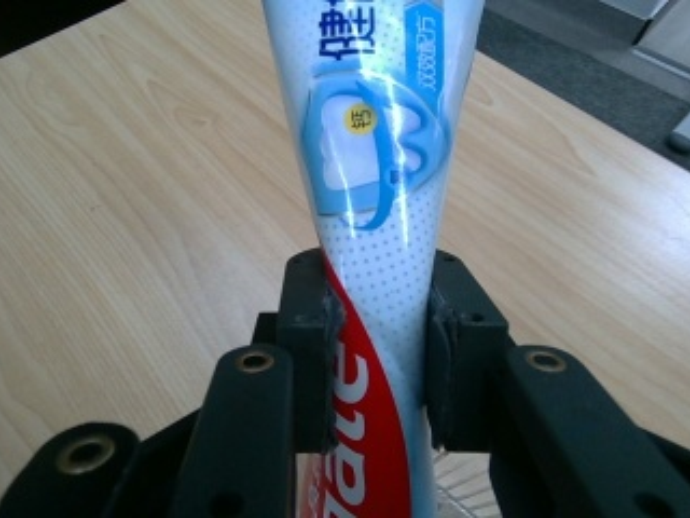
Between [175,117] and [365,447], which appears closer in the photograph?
[365,447]

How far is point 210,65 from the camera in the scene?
349mm

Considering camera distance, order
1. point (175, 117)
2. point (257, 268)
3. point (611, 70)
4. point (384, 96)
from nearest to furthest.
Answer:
point (384, 96) → point (257, 268) → point (175, 117) → point (611, 70)

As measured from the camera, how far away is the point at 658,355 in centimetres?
24.3

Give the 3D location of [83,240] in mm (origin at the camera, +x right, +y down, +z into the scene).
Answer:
(-154, -11, 269)

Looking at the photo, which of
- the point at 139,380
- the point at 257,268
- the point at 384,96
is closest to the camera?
the point at 384,96

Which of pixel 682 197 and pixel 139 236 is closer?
pixel 139 236

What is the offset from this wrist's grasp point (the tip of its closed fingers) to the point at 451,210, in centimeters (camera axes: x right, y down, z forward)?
(5.9, -3.6, 17.4)

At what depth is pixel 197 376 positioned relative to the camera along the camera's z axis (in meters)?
0.230

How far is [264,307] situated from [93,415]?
0.096 metres

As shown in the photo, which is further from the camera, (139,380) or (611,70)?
(611,70)

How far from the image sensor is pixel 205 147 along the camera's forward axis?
308mm

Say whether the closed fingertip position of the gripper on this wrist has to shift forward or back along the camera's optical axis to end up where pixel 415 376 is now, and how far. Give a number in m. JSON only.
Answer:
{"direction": "back", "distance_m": 0.031}

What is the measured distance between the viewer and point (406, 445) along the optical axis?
0.265 feet

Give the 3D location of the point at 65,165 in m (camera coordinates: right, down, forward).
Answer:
(-0.182, -0.061, 0.298)

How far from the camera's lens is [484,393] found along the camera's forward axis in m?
0.076

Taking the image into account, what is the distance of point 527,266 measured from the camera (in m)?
0.268

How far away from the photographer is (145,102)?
329 millimetres

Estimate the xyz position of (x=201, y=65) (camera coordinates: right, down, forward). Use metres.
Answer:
(-0.108, -0.146, 0.349)

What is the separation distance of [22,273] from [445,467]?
0.809ft

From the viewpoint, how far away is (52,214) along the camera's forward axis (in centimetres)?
27.8

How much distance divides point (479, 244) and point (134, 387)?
201mm

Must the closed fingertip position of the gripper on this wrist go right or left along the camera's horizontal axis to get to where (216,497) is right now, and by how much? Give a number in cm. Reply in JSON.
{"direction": "left", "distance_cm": 1.8}

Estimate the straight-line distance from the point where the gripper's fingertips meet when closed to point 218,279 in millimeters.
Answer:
164

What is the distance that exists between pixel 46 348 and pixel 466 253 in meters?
0.232

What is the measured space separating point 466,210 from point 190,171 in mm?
175

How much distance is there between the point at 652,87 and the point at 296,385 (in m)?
1.527
